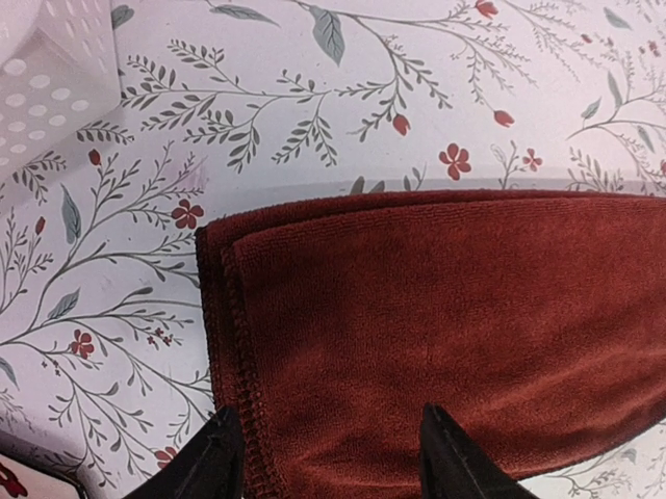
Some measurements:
What's the camera depth reading for pixel (401, 147)? I need it in inches. A rough figure will do.

6

Is pixel (554, 204) out past 4 inches from the camera? Write 1 for yes and 0 for no.

1

What distance separates pixel (225, 421) from the camera? I need it in inches. A rough figure will do.

3

Please compute the straight-line distance between pixel (401, 147) and pixel (49, 388). I need it in inches. A rough figure will do.

9

What's the depth of pixel (85, 167) in this frame? I need it in inches. A rough figure will do.

6

Tell me the distance between pixel (554, 204) and pixel (145, 346). I need it in inches. A rough figure will do.

8

Say the depth of pixel (352, 369). I need it in inches. A rough figure will do.

5

Next, the distance between pixel (352, 369) and pixel (85, 167). I need it in inches. A rough figure will do.

6

